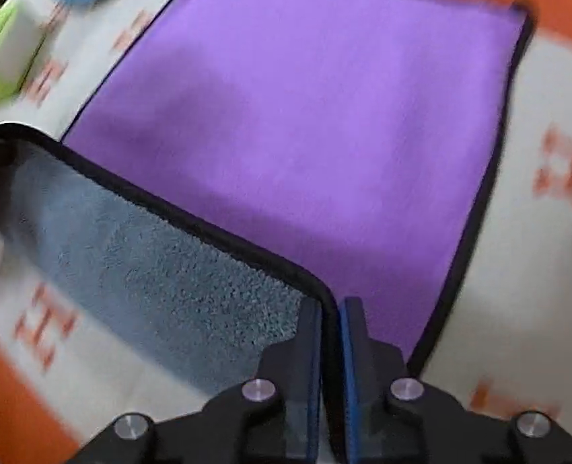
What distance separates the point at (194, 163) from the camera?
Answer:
24.2cm.
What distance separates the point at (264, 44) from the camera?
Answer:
26.4cm.
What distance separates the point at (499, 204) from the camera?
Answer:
19.5cm.
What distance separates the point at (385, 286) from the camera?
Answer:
19.2cm.
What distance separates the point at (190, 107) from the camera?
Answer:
25.9cm.
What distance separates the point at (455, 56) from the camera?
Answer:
22.5cm.
